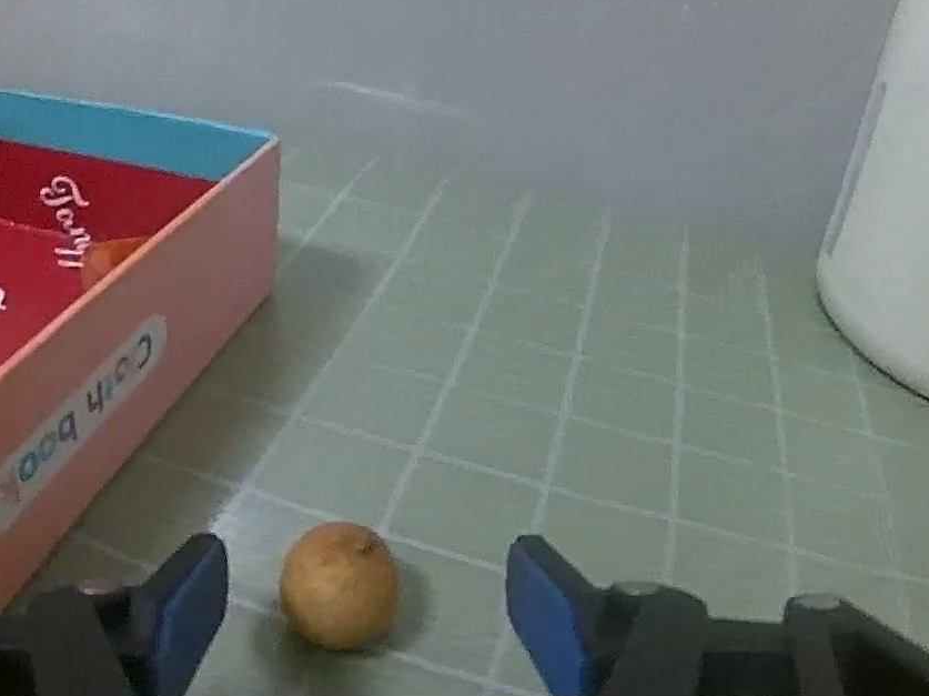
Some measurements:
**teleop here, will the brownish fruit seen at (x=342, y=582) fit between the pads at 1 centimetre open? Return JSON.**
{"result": false}

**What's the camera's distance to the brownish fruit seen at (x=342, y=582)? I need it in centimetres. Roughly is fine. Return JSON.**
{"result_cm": 16}

